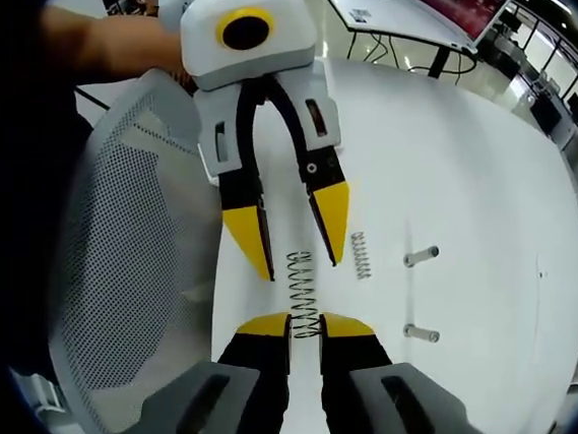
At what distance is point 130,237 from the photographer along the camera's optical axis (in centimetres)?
18.7

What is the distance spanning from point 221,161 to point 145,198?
0.148 metres

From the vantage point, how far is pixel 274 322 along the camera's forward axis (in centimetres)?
9.7

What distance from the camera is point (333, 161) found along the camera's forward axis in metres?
0.121

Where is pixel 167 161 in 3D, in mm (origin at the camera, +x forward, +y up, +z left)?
(233, 70, 153)

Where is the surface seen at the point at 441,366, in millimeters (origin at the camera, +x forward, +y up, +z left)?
(172, -190, -191)

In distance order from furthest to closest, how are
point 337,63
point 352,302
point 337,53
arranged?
point 337,53, point 337,63, point 352,302

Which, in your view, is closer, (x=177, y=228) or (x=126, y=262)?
(x=126, y=262)

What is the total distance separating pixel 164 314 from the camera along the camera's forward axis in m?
0.216

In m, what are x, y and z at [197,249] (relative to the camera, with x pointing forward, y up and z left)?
(0.290, -0.046, 0.132)

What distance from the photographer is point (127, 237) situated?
183 mm

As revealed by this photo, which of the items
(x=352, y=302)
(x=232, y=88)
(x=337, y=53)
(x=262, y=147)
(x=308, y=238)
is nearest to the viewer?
(x=232, y=88)

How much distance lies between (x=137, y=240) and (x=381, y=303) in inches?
11.06

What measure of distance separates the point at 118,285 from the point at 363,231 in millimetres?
283

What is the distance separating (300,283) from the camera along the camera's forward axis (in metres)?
0.227

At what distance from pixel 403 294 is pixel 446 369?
0.135 m

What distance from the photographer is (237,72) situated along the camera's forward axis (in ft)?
0.339

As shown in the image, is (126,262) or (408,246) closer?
(126,262)

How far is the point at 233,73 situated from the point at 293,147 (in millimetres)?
194

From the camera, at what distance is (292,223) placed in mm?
253

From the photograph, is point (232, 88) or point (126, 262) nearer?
point (232, 88)

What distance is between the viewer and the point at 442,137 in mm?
294

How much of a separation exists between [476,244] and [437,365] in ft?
0.589
